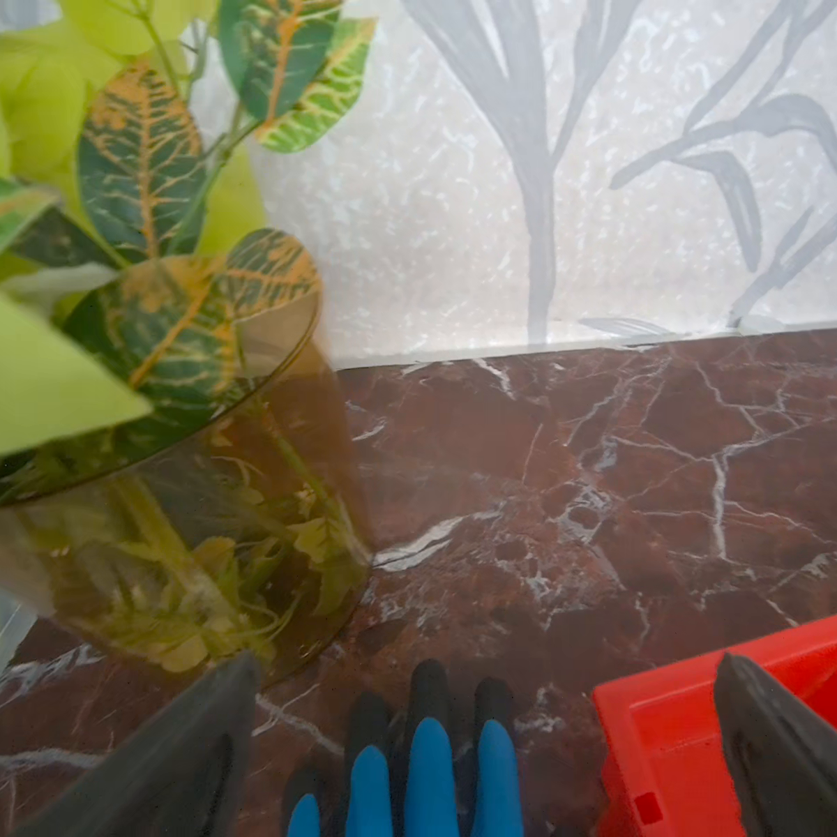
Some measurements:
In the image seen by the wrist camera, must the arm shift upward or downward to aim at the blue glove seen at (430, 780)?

Down

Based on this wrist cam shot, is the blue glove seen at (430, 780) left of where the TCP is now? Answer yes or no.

Yes

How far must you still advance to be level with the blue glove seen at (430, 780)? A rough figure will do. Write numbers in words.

Four centimetres

